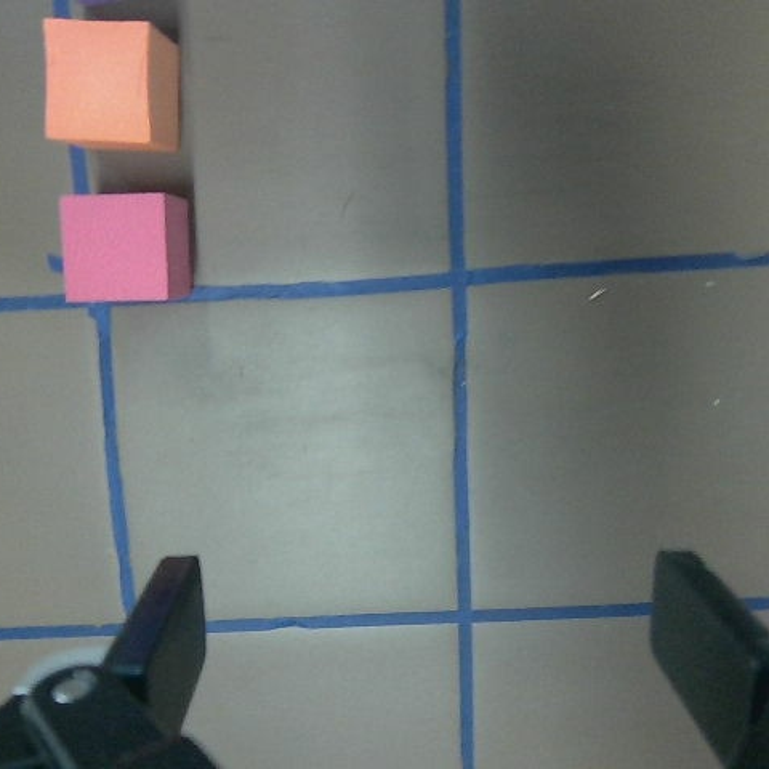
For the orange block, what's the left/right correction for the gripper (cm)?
15.9 left
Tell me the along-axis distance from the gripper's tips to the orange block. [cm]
27.9
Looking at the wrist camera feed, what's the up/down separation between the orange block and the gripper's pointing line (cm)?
15.2 up
